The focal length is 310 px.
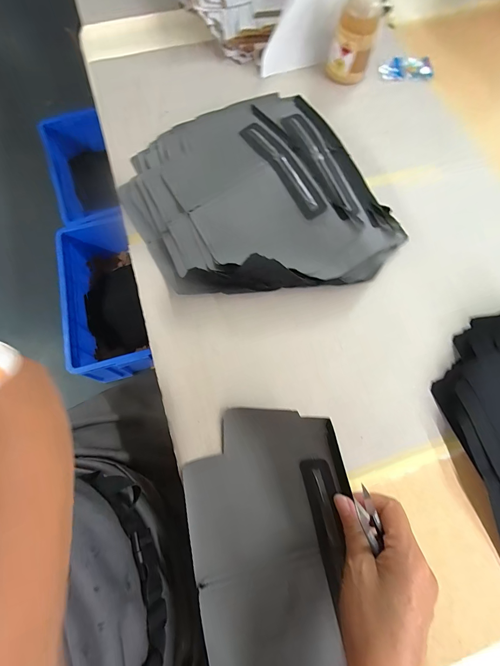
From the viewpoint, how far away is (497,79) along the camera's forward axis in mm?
532

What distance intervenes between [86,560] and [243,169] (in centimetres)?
43.1

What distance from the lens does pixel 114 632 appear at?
8.81 inches

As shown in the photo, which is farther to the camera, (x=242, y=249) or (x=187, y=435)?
(x=242, y=249)

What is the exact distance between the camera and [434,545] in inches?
12.08

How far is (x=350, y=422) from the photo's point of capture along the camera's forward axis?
0.342 m

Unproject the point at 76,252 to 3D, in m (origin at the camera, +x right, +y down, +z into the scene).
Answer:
(-0.618, -0.287, 1.116)

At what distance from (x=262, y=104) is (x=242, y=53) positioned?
6.62 inches

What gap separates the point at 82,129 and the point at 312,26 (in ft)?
3.484

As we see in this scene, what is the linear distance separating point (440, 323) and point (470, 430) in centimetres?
12.7

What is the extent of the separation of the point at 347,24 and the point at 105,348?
102.0 centimetres

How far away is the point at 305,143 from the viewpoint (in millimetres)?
399

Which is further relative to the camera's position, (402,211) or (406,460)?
(402,211)

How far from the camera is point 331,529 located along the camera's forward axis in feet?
0.930

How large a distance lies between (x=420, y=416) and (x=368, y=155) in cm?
38.6

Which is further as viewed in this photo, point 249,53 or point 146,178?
point 249,53

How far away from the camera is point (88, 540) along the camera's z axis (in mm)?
258

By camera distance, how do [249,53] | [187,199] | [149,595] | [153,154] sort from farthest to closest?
[249,53] > [153,154] > [187,199] > [149,595]

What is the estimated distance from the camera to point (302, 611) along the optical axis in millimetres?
290

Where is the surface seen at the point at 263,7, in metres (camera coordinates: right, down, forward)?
(0.021, -0.514, 0.495)

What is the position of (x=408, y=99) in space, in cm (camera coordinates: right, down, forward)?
(25.5, -37.5, 50.4)

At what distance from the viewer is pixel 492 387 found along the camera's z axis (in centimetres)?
33.5

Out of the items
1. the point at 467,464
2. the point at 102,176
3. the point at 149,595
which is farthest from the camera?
the point at 102,176
